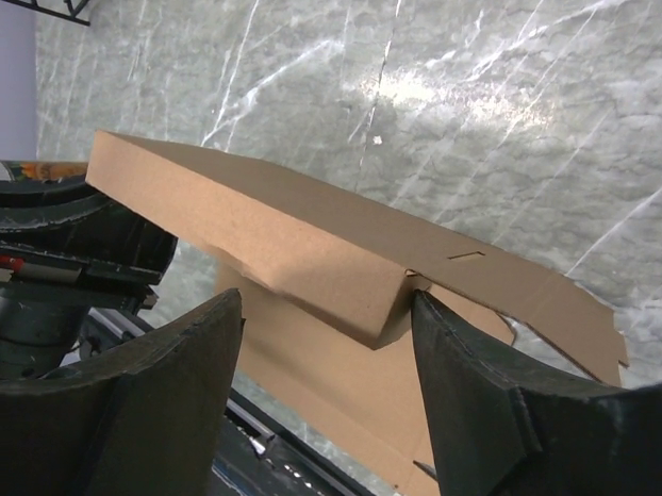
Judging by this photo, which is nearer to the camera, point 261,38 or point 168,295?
point 261,38

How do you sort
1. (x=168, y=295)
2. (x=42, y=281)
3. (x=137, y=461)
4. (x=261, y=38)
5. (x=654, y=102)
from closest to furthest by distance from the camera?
(x=137, y=461) → (x=654, y=102) → (x=42, y=281) → (x=261, y=38) → (x=168, y=295)

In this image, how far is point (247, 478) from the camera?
0.400 metres

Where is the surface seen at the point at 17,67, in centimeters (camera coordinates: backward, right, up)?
(-55.0, -40.9, 23.6)

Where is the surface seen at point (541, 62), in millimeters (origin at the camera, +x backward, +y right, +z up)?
(-215, 110, 97)

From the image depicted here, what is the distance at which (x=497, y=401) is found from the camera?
6.7 cm

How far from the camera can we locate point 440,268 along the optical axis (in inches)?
5.86

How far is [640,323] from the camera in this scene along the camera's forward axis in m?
0.206

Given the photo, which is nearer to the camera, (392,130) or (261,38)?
(392,130)

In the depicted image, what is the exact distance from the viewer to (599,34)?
0.199 m

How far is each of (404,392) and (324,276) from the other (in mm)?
175

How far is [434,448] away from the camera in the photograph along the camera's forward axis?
11.4 centimetres

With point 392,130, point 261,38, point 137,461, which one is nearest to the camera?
point 137,461

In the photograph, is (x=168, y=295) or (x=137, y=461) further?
(x=168, y=295)

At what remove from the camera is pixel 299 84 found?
0.306 meters

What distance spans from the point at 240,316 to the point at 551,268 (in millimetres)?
172

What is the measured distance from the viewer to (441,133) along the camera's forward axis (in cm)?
25.1

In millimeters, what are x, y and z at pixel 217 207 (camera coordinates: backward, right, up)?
(-178, -48, 17)

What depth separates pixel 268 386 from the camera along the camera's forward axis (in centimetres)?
36.8

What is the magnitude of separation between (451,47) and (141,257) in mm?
227

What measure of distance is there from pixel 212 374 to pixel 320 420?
24.6 cm

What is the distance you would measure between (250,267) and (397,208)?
0.136m

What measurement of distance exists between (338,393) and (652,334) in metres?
0.207
